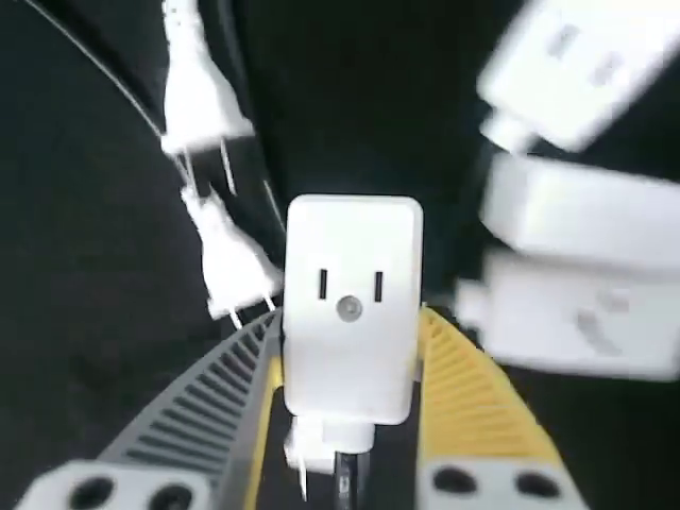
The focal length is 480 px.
Relative to the camera, pixel (388,211) sits at a depth of 11cm.
Relative to the camera, pixel (82,299) sits at a depth of 16cm.
Relative to the camera, pixel (384,225) sits at a depth of 11cm.
